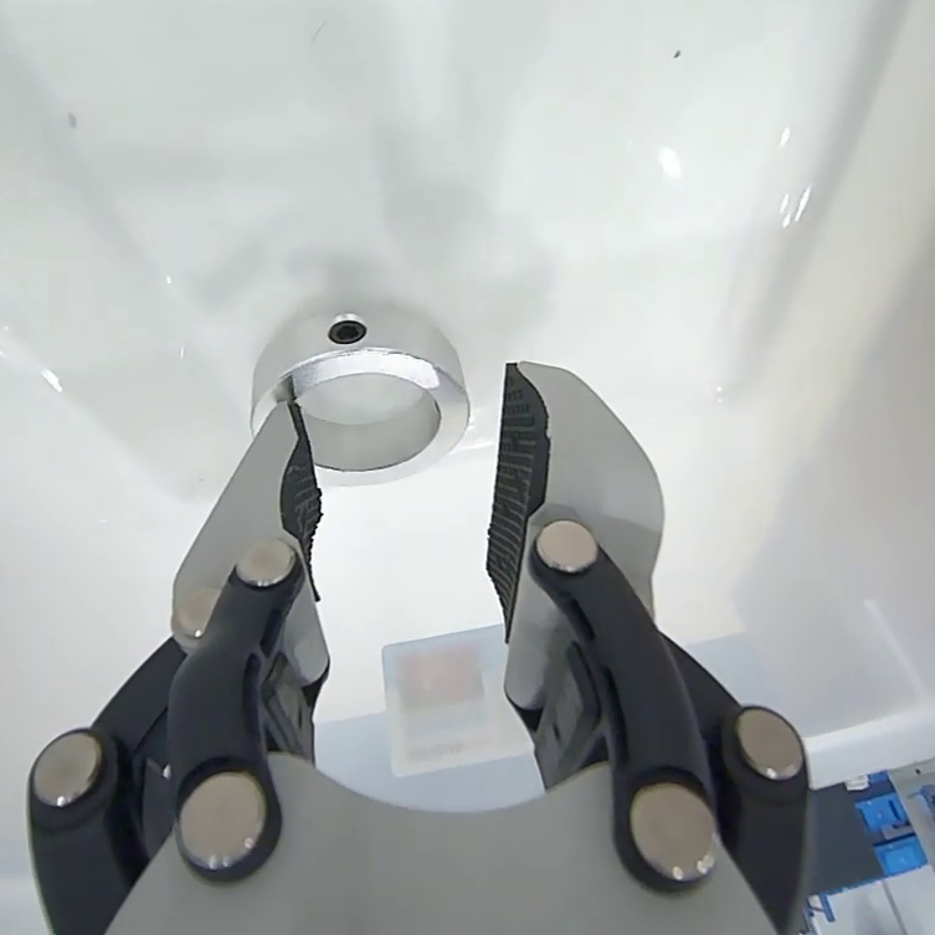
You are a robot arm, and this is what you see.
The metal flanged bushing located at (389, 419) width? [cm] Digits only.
4.6

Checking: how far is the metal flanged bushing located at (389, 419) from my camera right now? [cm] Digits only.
14.9

